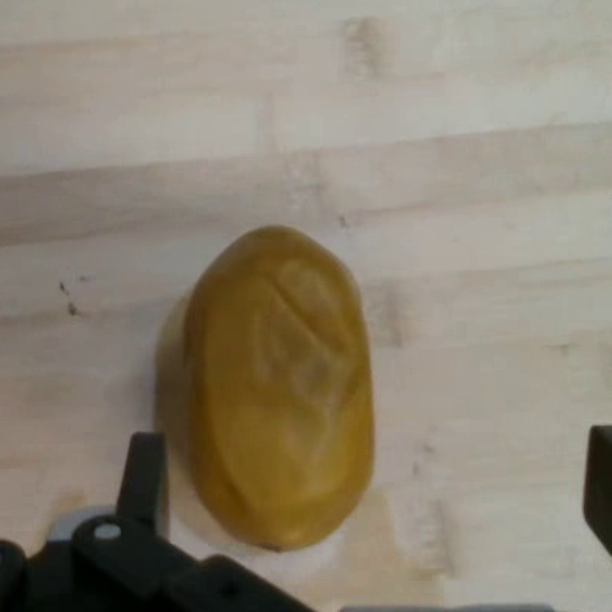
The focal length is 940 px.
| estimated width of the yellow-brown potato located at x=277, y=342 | 0.049 meters. |
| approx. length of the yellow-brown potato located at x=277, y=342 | 0.090 meters. |
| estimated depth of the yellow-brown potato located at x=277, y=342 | 0.250 meters. |
